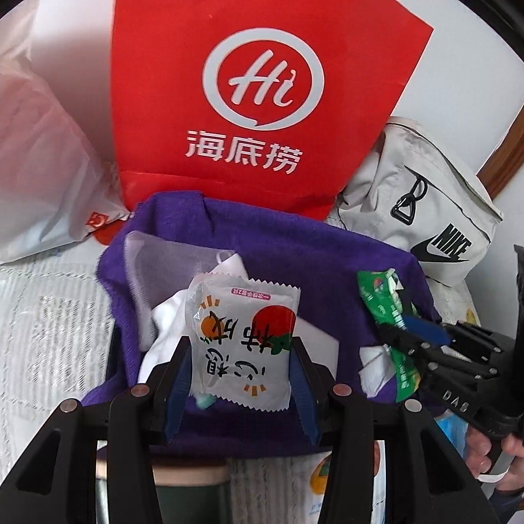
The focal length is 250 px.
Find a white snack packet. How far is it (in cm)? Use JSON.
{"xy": [242, 339], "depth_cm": 11.0}
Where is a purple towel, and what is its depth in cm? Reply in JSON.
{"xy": [285, 250], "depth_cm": 25.4}
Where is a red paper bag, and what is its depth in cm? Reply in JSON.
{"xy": [256, 101], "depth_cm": 14.5}
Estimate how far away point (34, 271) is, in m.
0.179
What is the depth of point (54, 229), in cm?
16.9
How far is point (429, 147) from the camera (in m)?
0.199
